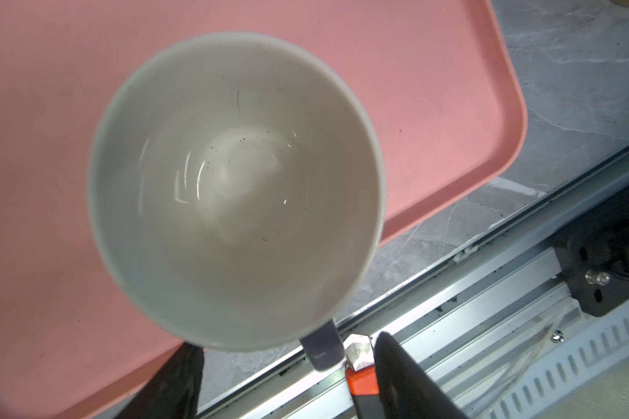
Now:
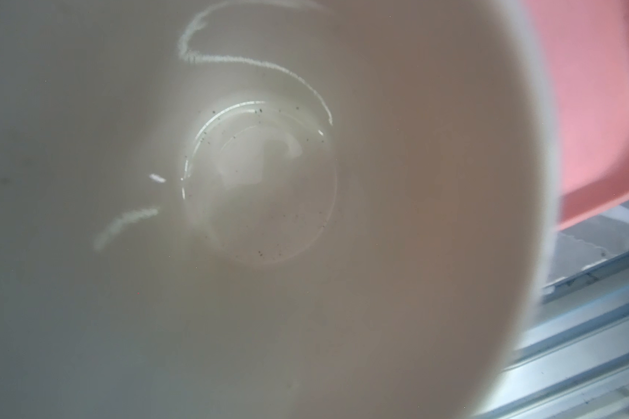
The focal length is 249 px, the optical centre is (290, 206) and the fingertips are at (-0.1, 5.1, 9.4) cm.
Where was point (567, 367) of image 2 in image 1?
[493, 304]
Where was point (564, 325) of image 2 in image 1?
[486, 272]
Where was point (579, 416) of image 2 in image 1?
[507, 342]
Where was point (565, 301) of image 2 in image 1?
[483, 253]
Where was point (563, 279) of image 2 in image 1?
[478, 236]
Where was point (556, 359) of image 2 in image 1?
[484, 299]
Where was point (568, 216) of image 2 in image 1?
[466, 188]
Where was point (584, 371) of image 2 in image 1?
[507, 306]
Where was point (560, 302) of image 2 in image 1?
[480, 254]
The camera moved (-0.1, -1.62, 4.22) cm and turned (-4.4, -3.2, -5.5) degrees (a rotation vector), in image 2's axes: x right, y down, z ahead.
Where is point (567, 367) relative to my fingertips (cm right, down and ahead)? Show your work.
Same point in image 1: (493, 304)
Lens distortion: small
Without the rotation = (493, 304) rotated by (4.4, 3.2, 5.5) degrees = (501, 306)
Parallax in x = 501 - 567 = -66 px
Pixels from centre = 501 - 290 = 211 px
Depth = (focal length × move right - pixels from centre × move ahead) / parallax = (249 × (-0.1) - 211 × 4.22) / (-66) = (-24.9 - 890.42) / (-66) = -915.32 / (-66) = 13.9 cm
Right of the camera ≈ 15.5 cm
Down from the camera ≈ 8.4 cm
Offset = (right, down, depth) - fingertips = (15.5, 8.4, 13.9) - (-0.1, 5.1, 9.4) = (15.6, 3.3, 4.5) cm
Is that point where the fingertips would close? no
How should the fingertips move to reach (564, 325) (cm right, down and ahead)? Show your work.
Same point in image 1: (486, 272)
Lens distortion: small
Without the rotation = (486, 272) rotated by (4.4, 3.2, 5.5) degrees = (498, 274)
Parallax in x = 498 - 564 = -66 px
Pixels from centre = 498 - 290 = 208 px
Depth = (focal length × move right - pixels from centre × move ahead) / parallax = (249 × (-0.1) - 208 × 4.22) / (-66) = (-24.9 - 877.76) / (-66) = -902.66 / (-66) = 13.7 cm
Right of the camera ≈ 15.1 cm
Down from the camera ≈ 6.1 cm
Offset = (right, down, depth) - fingertips = (15.1, 6.1, 13.7) - (-0.1, 5.1, 9.4) = (15.2, 1.0, 4.3) cm
Is that point where the fingertips would close? no
